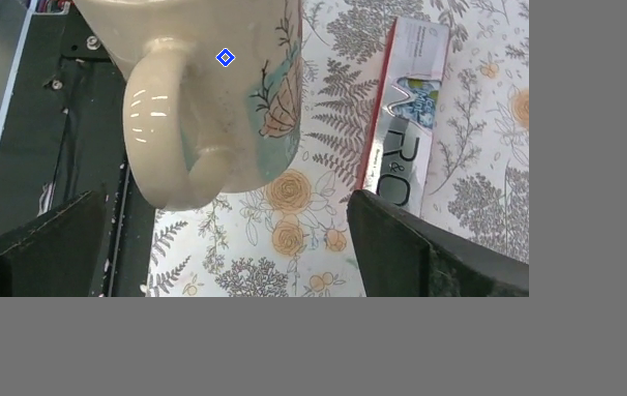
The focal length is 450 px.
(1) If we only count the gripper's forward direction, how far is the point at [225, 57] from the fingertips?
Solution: 4.6 cm from the fingertips.
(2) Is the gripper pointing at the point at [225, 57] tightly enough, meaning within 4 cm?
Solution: Yes
